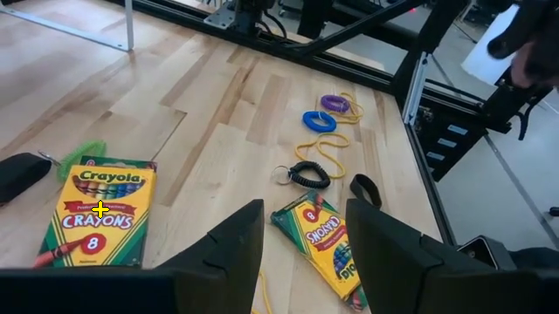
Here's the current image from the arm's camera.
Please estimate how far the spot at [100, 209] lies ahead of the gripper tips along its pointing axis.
Around 0.117 m.
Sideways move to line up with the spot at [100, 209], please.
0.168 m to the left.
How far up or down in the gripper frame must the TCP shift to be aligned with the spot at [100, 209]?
0.068 m down.
